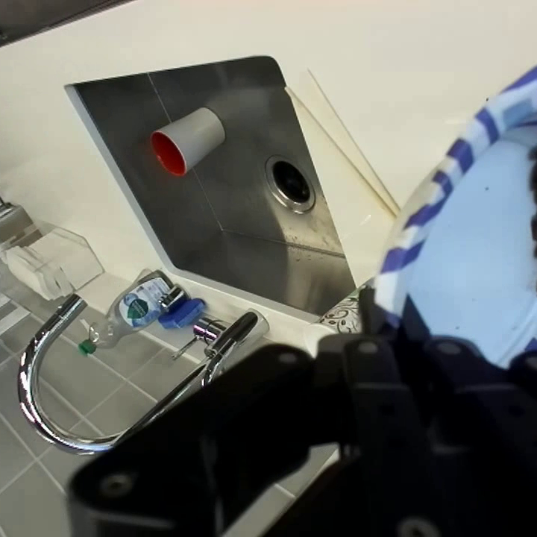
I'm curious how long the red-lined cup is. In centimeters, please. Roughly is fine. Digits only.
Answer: 13
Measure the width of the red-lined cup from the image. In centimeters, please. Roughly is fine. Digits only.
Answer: 8
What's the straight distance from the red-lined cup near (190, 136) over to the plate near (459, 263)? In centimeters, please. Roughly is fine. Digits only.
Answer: 84
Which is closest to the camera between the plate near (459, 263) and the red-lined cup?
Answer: plate
